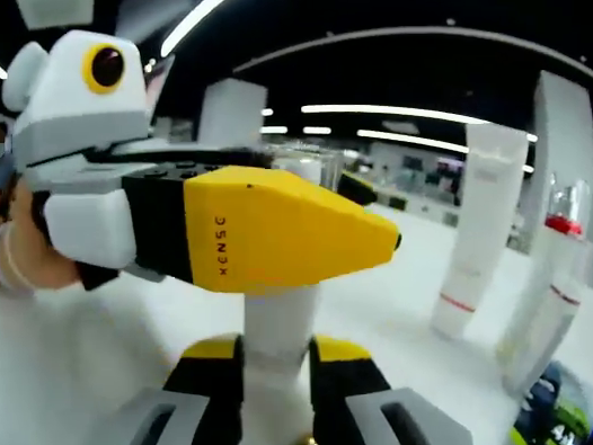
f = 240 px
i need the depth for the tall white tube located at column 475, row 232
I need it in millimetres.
The tall white tube located at column 475, row 232 sits about 154 mm away.
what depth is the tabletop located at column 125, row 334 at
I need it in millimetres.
I'd say 120 mm.
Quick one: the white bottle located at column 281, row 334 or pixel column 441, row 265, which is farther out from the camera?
My answer is pixel column 441, row 265.
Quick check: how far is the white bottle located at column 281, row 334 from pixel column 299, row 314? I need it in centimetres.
I'd say 1.3 cm.
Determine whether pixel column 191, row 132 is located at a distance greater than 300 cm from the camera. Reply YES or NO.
YES
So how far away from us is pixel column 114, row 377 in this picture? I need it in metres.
That's 0.083 m.
